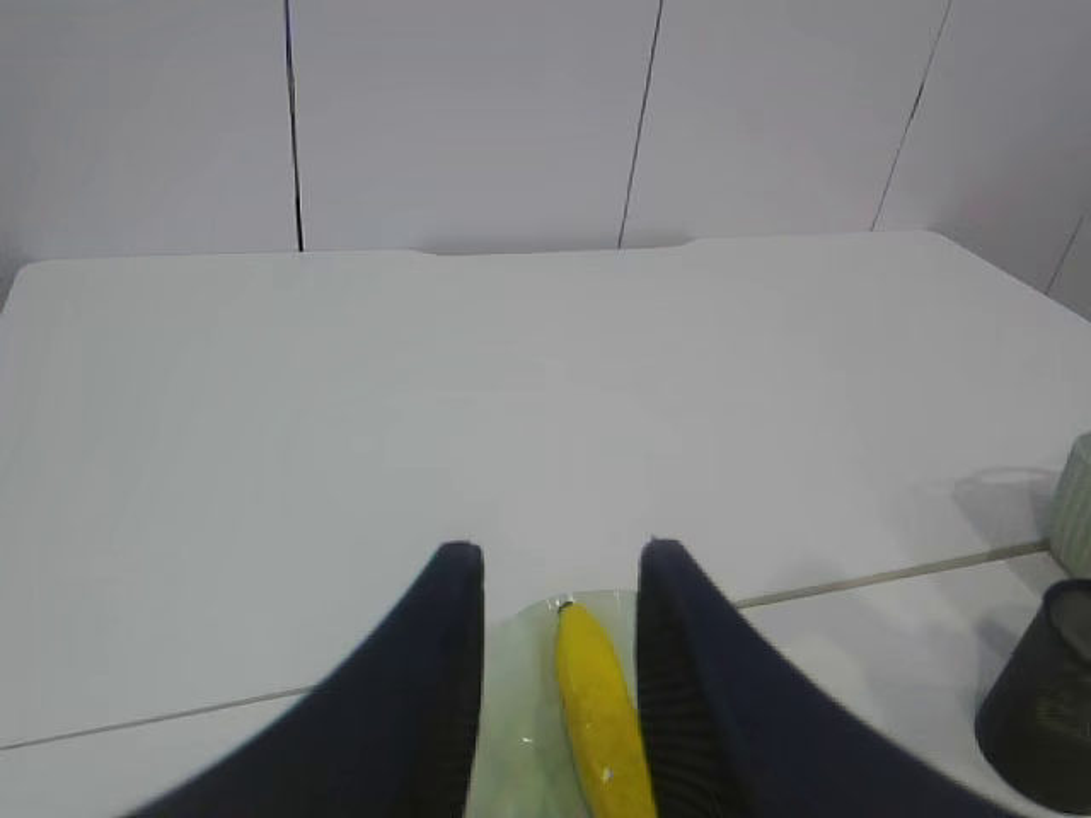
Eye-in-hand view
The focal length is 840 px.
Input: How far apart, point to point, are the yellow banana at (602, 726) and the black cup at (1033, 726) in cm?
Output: ~24.5 cm
